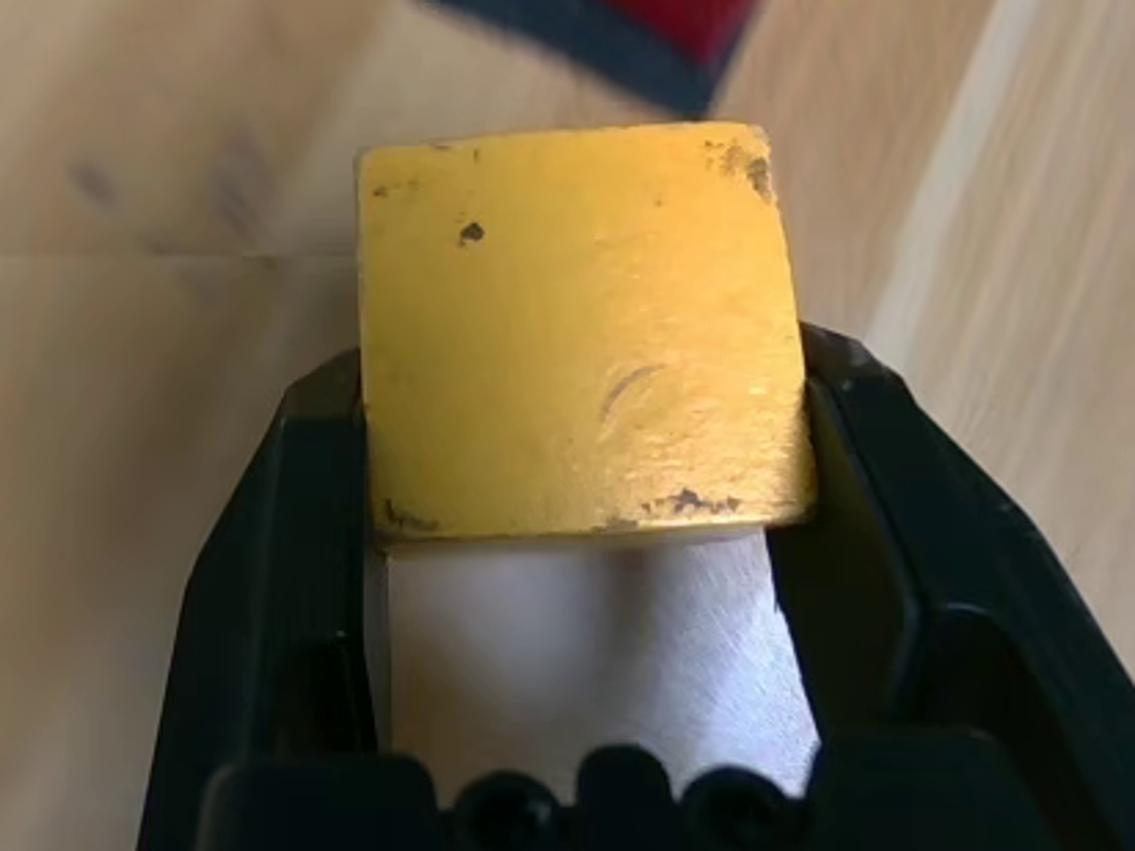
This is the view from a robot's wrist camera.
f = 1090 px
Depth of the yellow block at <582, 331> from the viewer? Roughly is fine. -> 0.10 m from the camera.
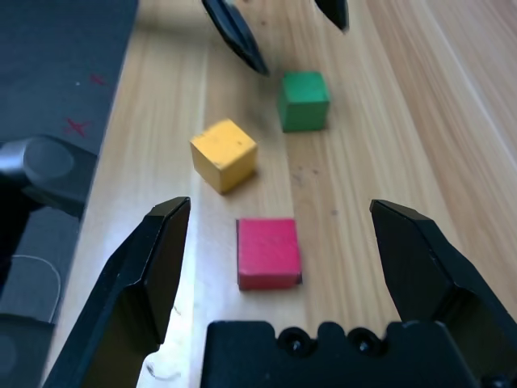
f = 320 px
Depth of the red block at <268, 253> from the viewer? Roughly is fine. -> 0.21 m from the camera.
